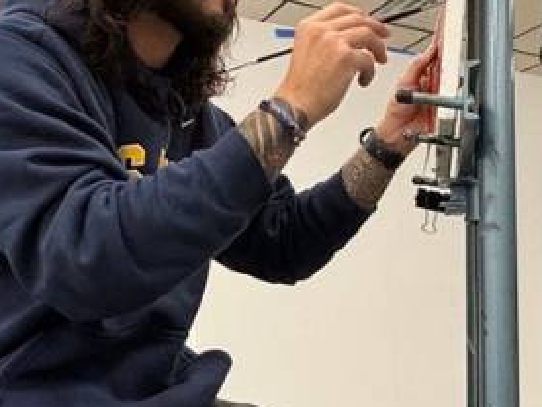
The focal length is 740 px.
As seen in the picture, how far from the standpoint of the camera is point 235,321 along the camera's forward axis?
214 centimetres

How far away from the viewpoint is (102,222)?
0.62m

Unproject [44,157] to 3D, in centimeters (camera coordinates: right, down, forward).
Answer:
(-21, -4, 67)

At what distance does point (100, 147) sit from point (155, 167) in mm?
198

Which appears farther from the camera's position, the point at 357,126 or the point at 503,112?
the point at 357,126

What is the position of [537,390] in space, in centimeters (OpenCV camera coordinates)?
(84, 59, 245)

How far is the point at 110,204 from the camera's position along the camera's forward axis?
2.07ft

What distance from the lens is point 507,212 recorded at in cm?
74

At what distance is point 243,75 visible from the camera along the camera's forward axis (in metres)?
2.19

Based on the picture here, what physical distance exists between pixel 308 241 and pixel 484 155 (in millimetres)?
349

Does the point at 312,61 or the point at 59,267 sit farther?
the point at 312,61

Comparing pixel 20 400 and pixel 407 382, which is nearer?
pixel 20 400

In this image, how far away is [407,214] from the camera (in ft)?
7.90

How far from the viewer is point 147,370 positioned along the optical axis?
0.79 m

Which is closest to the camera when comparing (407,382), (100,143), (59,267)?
(59,267)

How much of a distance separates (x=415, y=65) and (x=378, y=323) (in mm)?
1515

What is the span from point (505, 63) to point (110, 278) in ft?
1.48

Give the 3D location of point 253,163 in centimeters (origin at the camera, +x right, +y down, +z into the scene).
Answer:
(-2, -4, 66)

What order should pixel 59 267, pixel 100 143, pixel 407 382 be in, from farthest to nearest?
1. pixel 407 382
2. pixel 100 143
3. pixel 59 267

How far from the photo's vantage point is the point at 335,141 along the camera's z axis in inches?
91.4

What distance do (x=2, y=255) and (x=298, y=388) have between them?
5.15ft

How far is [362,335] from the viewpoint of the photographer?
230 centimetres

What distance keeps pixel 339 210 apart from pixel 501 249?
316 mm
